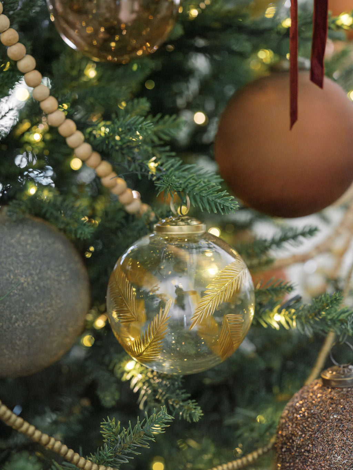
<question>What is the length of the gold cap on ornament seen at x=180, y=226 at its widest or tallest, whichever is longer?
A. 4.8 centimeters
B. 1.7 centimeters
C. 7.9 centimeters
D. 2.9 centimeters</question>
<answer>D</answer>
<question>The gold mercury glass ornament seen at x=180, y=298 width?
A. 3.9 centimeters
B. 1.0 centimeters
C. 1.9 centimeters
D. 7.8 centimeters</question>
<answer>D</answer>
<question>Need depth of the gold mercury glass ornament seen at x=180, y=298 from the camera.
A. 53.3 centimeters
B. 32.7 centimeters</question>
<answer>B</answer>
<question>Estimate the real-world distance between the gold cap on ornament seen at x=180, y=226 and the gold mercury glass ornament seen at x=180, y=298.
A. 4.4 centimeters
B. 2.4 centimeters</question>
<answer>A</answer>
